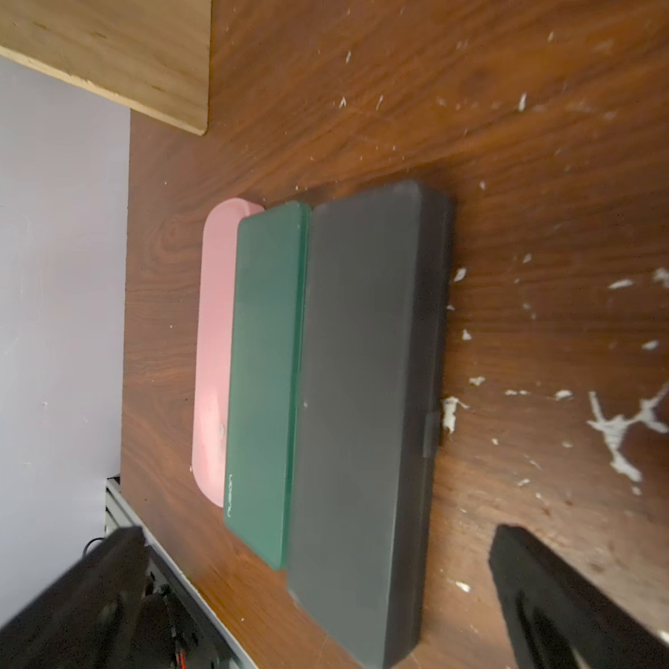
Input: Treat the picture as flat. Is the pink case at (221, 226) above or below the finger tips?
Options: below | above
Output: above
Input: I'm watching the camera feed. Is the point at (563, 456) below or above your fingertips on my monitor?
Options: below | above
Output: above
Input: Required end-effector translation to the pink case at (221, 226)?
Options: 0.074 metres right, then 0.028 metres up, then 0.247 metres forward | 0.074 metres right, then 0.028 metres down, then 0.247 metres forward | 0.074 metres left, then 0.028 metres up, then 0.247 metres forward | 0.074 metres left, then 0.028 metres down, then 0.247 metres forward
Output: 0.074 metres left, then 0.028 metres up, then 0.247 metres forward
